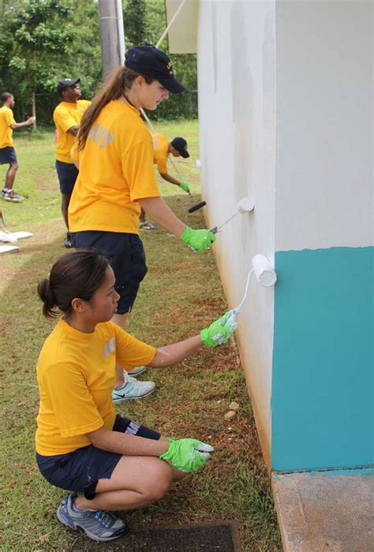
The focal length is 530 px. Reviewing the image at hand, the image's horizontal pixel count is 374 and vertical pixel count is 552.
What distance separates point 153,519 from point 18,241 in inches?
206

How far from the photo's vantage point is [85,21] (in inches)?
874

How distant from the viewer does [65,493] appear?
2.22m

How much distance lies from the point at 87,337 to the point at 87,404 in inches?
9.3

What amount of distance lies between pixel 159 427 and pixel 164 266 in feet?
8.94

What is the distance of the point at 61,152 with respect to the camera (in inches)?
220

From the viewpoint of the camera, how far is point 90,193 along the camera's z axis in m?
2.49

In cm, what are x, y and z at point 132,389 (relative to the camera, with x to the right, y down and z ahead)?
(-29, 60, 283)

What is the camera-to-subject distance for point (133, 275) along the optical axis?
8.78 feet

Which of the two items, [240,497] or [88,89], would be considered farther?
[88,89]

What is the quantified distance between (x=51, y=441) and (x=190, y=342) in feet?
2.26

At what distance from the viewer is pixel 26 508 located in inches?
84.1

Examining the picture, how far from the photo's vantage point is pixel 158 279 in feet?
15.7

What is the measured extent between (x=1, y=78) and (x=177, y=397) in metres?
20.0

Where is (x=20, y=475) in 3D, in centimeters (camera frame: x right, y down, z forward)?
(-73, 87, 233)

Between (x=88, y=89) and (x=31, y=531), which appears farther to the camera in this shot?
(x=88, y=89)

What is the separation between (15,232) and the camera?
24.2 ft

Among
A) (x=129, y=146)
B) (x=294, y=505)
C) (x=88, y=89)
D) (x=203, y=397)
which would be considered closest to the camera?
(x=294, y=505)

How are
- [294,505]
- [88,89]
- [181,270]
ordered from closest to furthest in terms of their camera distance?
[294,505] < [181,270] < [88,89]

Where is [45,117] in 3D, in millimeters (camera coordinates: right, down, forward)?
(-5304, -5925, 19906)

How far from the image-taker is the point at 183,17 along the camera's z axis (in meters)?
6.27

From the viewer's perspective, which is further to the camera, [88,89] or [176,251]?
[88,89]

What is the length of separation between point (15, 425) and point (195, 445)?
1.15 meters
